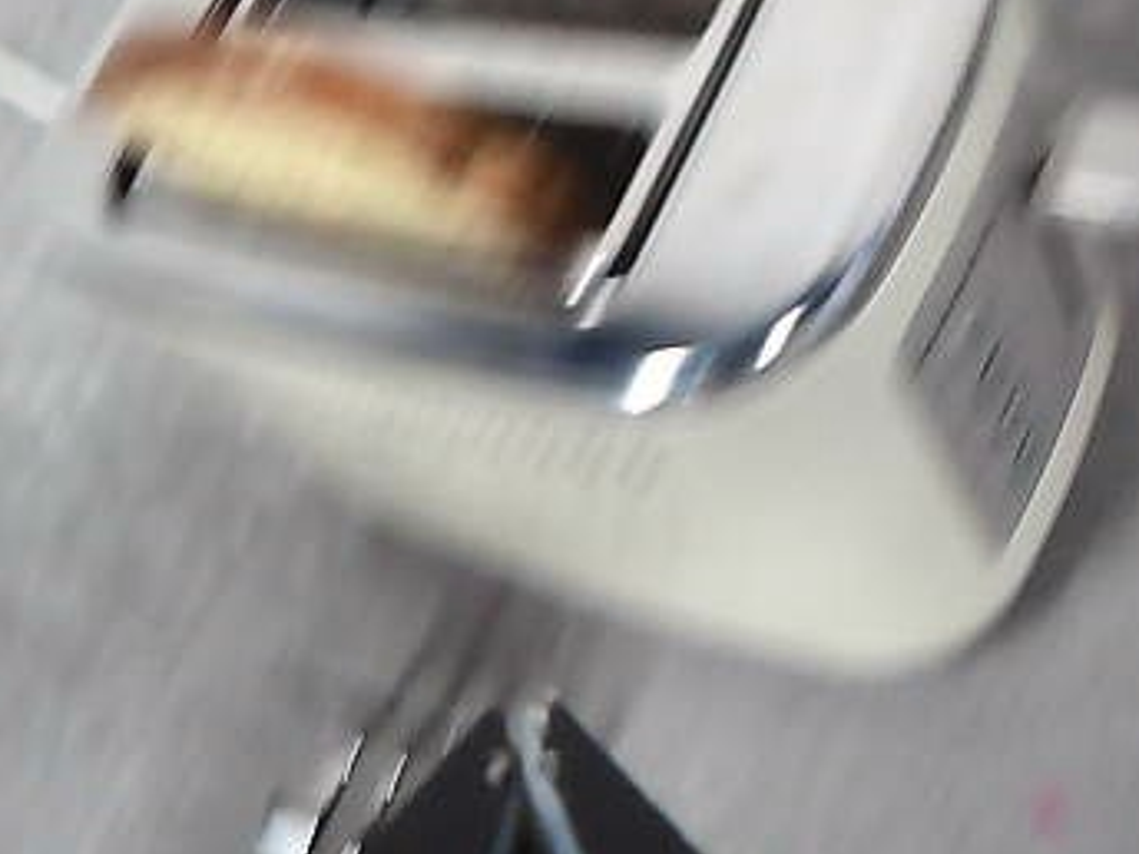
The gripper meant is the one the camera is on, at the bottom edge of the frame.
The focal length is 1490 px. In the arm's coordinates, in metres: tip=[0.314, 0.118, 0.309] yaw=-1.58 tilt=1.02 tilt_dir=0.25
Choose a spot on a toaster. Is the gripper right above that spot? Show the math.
Toaster: pixel (832, 501)
Spot straight below the gripper: below the image
Gap right in the image ≈ 0.001 m
Gap up in the image ≈ 0.132 m
Image right, in the arm's axes = (cos(yaw), sin(yaw)) = (cos(-1.58), sin(-1.58)) = (-0.009, -1.000)
Image up, in the arm's axes = (-sin(yaw), cos(yaw)) = (1.000, -0.009)
Move = gap right · image right + gap up · image up = 0.001 · (-0.009, -1.000) + 0.132 · (1.000, -0.009) = (0.132, -0.002) m
Goal = tip + move = (0.314, 0.118) + (0.132, -0.002) = (0.446, 0.116) m
Distance to move = √(0.132² + (-0.002)²) = 0.132 m
Lined up (within 0.02 m)? 0.132 ≥ 0.02, so no
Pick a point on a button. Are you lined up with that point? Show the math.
Button: pixel (1114, 163)
Spot straight below the gripper: below the image
Gap right in the image ≈ 0.072 m
Gap up in the image ≈ 0.188 m
Image right, in the arm's axes = (cos(yaw), sin(yaw)) = (cos(-1.58), sin(-1.58)) = (-0.009, -1.000)
Image up, in the arm's axes = (-sin(yaw), cos(yaw)) = (1.000, -0.009)
Move = gap right · image right + gap up · image up = 0.072 · (-0.009, -1.000) + 0.188 · (1.000, -0.009) = (0.187, -0.074) m
Goal = tip + move = (0.314, 0.118) + (0.187, -0.074) = (0.501, 0.044) m
Distance to move = √(0.187² + (-0.074)²) = 0.201 m
Lined up (within 0.02 m)? 0.201 ≥ 0.02, so no
